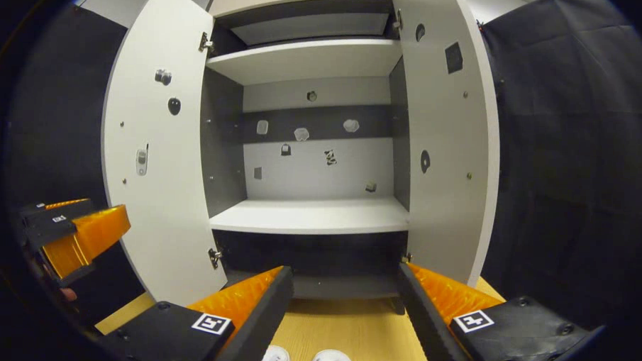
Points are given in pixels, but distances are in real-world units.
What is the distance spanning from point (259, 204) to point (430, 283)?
624 millimetres

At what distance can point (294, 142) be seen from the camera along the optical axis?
73.3 cm

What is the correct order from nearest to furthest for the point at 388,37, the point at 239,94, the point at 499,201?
the point at 388,37 < the point at 239,94 < the point at 499,201

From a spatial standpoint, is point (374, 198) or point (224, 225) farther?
point (374, 198)

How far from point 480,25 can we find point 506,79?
48.6cm

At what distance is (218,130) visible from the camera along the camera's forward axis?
56.4 cm

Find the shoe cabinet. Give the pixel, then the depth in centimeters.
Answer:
(312,218), 54.4 centimeters

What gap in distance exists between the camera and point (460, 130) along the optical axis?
0.220 m

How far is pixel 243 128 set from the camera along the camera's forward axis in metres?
0.738

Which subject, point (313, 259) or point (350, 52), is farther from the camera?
point (313, 259)

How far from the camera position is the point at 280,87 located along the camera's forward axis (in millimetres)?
703

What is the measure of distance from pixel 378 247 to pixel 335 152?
383mm

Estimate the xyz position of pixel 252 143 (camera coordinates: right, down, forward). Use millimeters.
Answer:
(-238, -140, 746)

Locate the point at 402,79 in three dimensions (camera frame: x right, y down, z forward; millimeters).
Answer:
(191, -272, 467)

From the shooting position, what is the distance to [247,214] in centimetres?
58.0

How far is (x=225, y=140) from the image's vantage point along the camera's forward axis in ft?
2.005

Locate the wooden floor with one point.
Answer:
[377,338]

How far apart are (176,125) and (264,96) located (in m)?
0.403

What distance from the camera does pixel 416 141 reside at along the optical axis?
1.263ft
